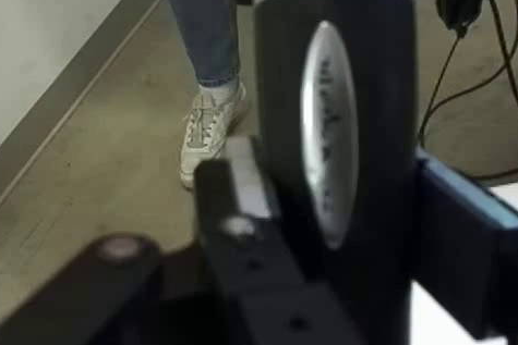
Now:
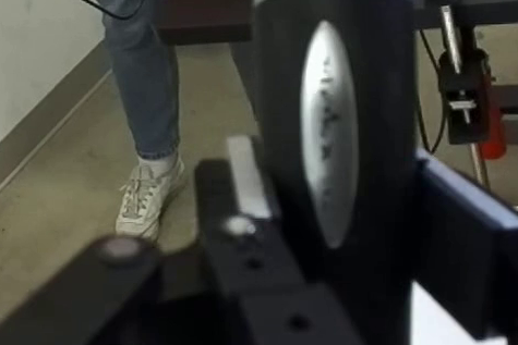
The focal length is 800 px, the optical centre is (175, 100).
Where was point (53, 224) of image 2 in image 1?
[117, 156]
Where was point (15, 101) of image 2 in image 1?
[68, 35]
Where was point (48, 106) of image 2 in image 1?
[101, 37]
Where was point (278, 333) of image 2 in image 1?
on the gripper
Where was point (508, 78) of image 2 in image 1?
out of view
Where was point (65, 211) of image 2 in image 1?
[128, 143]
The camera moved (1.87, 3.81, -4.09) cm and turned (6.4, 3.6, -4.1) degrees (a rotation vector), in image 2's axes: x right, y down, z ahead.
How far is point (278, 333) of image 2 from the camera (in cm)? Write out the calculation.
Same point in image 1: it moves with the camera, so can't triangulate
Estimated depth ≈ 9.7 cm
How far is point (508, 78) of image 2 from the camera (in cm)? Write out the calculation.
Same point in image 1: out of view, so can't triangulate
Estimated depth ≈ 174.7 cm
